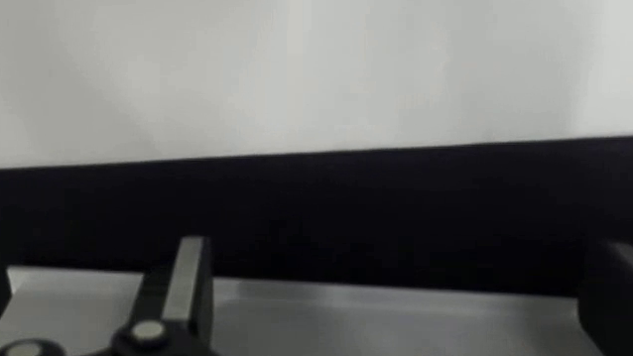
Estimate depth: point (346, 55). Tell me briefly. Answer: 5.9 inches.
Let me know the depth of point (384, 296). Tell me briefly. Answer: Its depth is about 6.8 inches.
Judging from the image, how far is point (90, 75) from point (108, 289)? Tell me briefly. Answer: Looks like 2.2 inches.
